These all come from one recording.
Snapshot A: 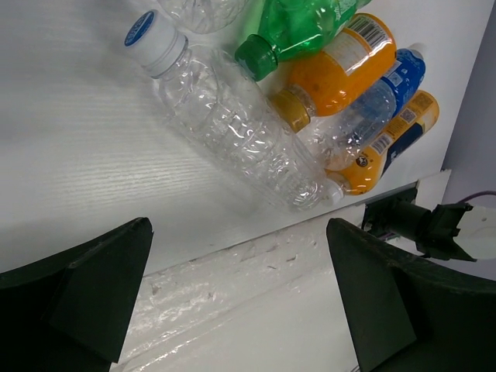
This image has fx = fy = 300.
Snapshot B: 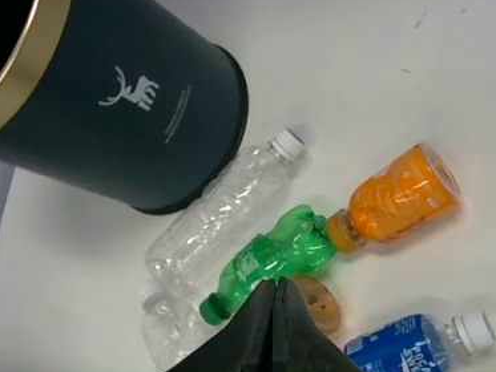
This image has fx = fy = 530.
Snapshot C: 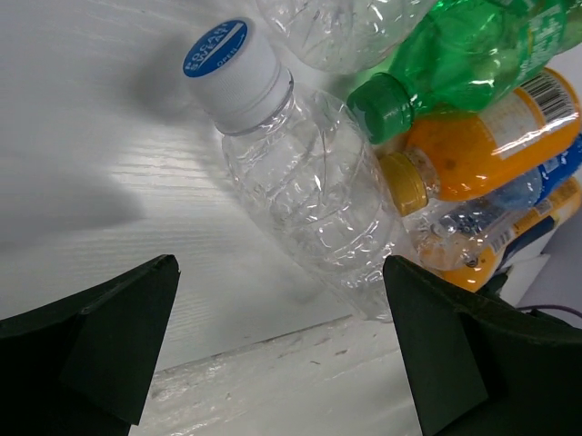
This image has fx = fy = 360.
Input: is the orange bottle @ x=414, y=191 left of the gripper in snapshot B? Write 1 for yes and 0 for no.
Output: 0
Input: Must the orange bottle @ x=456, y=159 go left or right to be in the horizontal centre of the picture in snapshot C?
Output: Left
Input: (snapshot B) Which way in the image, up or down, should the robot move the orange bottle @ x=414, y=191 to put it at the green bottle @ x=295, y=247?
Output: Down
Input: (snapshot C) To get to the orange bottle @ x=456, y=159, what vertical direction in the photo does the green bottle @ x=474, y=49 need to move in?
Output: Down
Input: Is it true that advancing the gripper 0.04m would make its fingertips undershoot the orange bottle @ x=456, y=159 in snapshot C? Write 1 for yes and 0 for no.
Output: 1
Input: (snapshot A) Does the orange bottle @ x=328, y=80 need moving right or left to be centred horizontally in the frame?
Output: Left
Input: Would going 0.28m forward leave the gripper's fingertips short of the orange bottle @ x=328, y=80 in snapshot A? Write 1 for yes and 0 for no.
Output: 0
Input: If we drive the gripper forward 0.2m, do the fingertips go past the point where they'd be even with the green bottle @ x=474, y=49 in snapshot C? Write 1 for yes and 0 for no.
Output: 1
